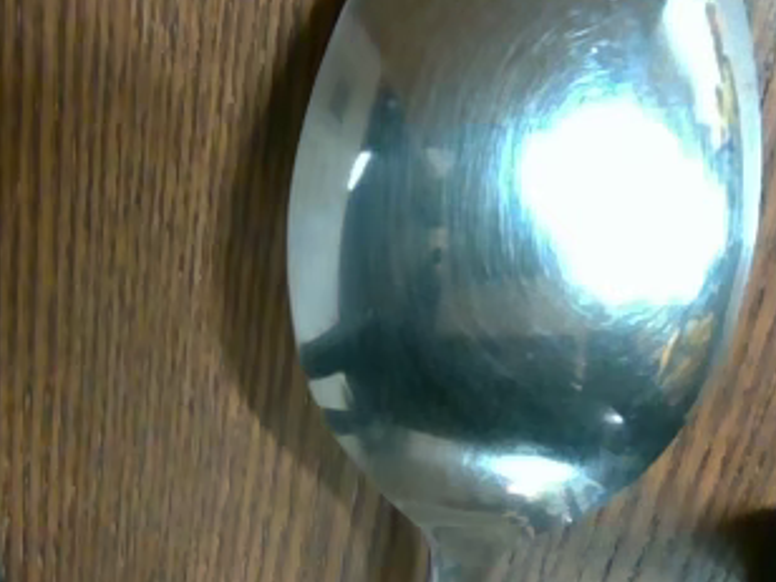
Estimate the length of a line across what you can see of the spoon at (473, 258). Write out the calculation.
Real size ≈ 4.3 cm
Endpoints: (288, 258), (749, 258)
Size in the image = 749 - 288 = 461 px
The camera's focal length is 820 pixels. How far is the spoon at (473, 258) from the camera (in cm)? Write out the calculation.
Depth = focal length * real size / size in the image = 820 * 4.3 / 461 = 7.6 cm
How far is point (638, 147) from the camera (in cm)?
7.2
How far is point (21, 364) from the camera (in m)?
0.090
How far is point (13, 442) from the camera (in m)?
0.093
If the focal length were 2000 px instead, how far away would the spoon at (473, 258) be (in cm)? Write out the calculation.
Depth = focal length * real size / size in the image = 2000 * 4.3 / 461 = 18.7 cm
